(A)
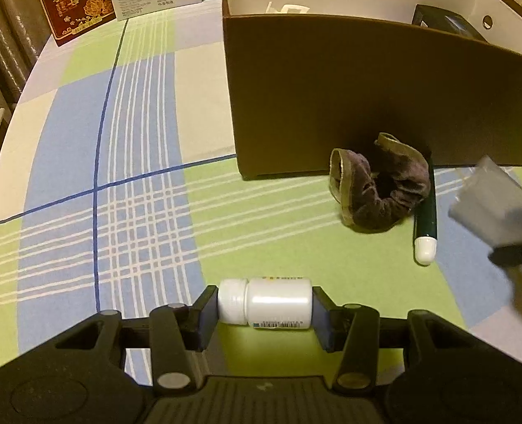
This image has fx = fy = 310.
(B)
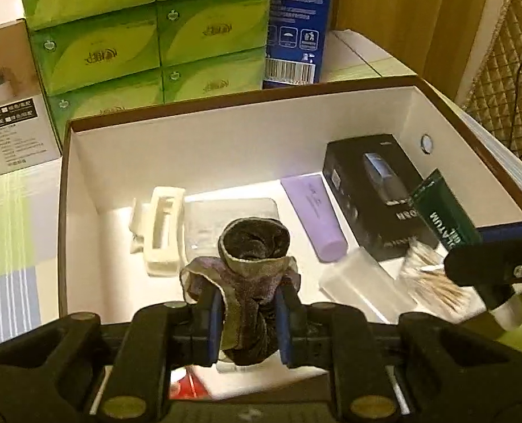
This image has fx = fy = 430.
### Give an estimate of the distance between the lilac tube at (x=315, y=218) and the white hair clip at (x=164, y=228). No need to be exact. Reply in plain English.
The distance from the lilac tube at (x=315, y=218) to the white hair clip at (x=164, y=228) is 14 centimeters.

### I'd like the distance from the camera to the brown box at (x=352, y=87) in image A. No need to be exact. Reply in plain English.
The distance between the lens and the brown box at (x=352, y=87) in image A is 15 centimeters.

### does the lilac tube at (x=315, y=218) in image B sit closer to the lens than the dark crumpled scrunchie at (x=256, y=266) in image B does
No

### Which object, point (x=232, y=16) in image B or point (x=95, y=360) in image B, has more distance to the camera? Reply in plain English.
Comparing point (x=232, y=16) in image B with point (x=95, y=360) in image B, the object at greater depth is point (x=232, y=16) in image B.

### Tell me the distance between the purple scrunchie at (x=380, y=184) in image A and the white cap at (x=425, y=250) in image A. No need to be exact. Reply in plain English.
The white cap at (x=425, y=250) in image A lies at a distance from the purple scrunchie at (x=380, y=184) in image A of about 5 centimeters.

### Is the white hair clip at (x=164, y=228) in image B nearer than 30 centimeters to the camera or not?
No

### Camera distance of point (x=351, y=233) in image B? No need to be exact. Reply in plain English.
From where the picture was taken, point (x=351, y=233) in image B is about 42 centimeters away.

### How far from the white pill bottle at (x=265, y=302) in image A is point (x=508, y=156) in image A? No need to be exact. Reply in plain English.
The vector from point (x=508, y=156) in image A to the white pill bottle at (x=265, y=302) in image A has a length of 25 centimeters.

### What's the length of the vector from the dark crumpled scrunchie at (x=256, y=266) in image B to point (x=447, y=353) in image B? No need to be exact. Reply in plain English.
The dark crumpled scrunchie at (x=256, y=266) in image B and point (x=447, y=353) in image B are 6 centimeters apart.

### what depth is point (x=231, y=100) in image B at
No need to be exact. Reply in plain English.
The depth of point (x=231, y=100) in image B is 36 centimeters.

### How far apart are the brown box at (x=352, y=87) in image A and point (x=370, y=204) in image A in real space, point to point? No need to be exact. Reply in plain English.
The Euclidean distance from the brown box at (x=352, y=87) in image A to point (x=370, y=204) in image A measures 7 centimeters.

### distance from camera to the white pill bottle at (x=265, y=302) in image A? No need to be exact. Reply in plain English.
The distance from the camera to the white pill bottle at (x=265, y=302) in image A is 14 centimeters.

